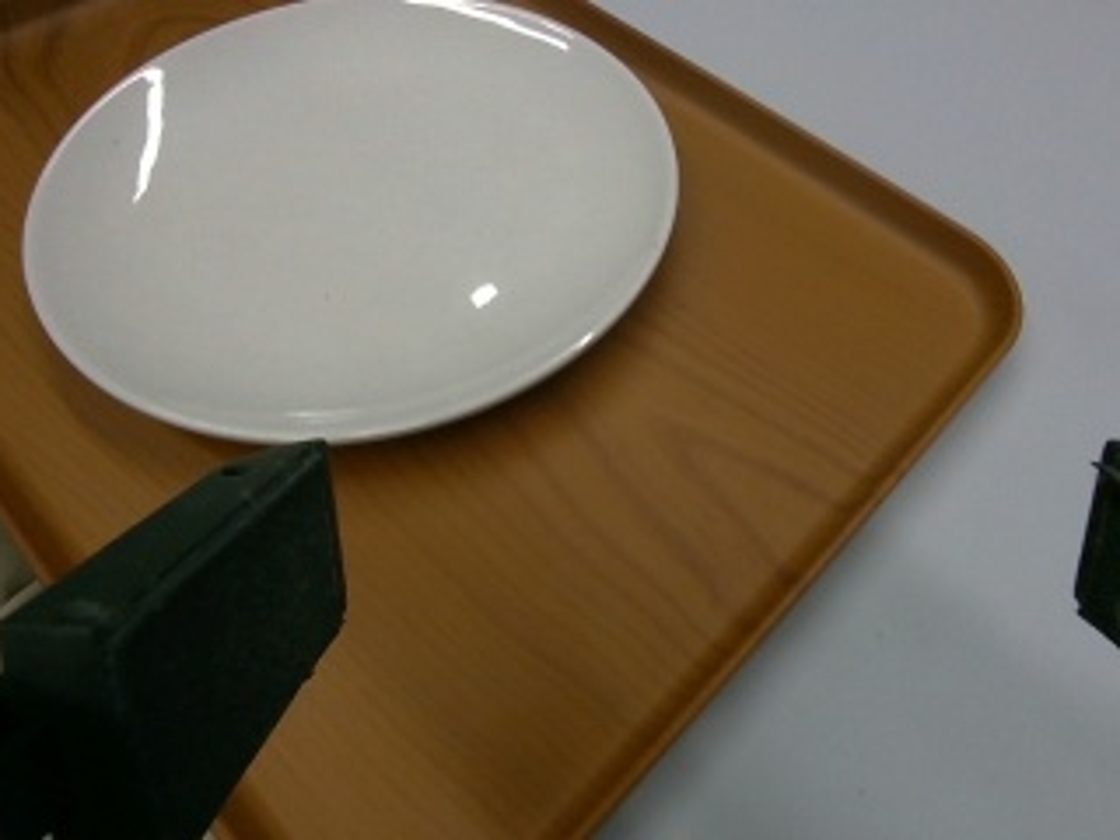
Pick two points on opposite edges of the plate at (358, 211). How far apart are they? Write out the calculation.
Physical size ≈ 20.2 cm
Edge pixels: (26, 222), (673, 222)
Apparent size = 673 - 26 = 647 px
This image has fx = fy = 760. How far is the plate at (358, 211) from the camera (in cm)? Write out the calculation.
Depth = focal length · physical size / apparent size = 760 · 20.2 / 647 = 23.7 cm
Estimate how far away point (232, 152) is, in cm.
27.3
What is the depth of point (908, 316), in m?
0.25
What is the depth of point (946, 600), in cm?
20.2
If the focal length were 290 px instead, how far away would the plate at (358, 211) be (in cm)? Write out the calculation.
Depth = focal length · physical size / apparent size = 290 · 20.2 / 647 = 9.1 cm
